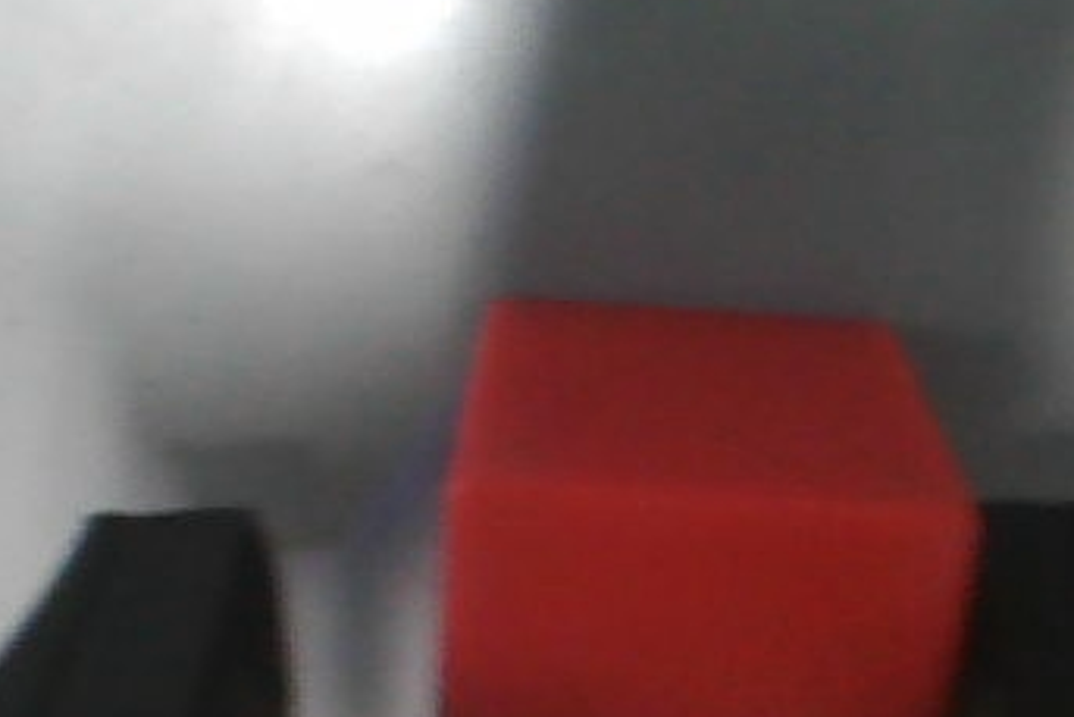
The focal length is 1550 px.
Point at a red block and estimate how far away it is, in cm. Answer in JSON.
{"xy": [718, 518], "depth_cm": 10.2}
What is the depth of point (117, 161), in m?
0.13
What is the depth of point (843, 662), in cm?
10.4
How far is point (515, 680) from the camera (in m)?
0.10
